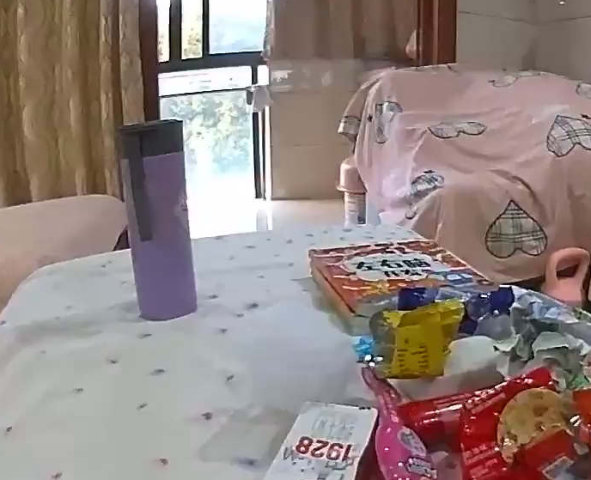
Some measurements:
Quick sanity check: the spot at x=158, y=464 more than 50 centimetres out from the camera?
A) No
B) Yes
=> A
If I drew a straight line from the spot at x=506, y=161 to the spot at x=574, y=350, how long would it be?
A) 306.5 centimetres
B) 145.1 centimetres
=> B
How much distance lies between the spot at x=158, y=464 and the spot at x=514, y=53, point to point?
A) 257.5 centimetres
B) 143.0 centimetres
C) 463.7 centimetres
=> A
From where this photo was taken, how far away is the spot at x=425, y=222?
A) 157.4 centimetres
B) 63.1 centimetres
C) 99.7 centimetres
D) 248.6 centimetres
=> A
How far is the spot at x=179, y=436 from me, looking through this camera?
A) 11.5 centimetres
B) 54.6 centimetres
C) 32.4 centimetres
D) 19.3 centimetres
=> C
Could you estimate how far the spot at x=574, y=350 is from the camera?
A) 182.0 centimetres
B) 54.4 centimetres
C) 29.8 centimetres
D) 99.5 centimetres
=> C
Not the pixel distance, the real one: how far is the spot at x=179, y=436 from the spot at x=425, y=222?
A) 85.4 centimetres
B) 134.7 centimetres
C) 212.2 centimetres
=> B
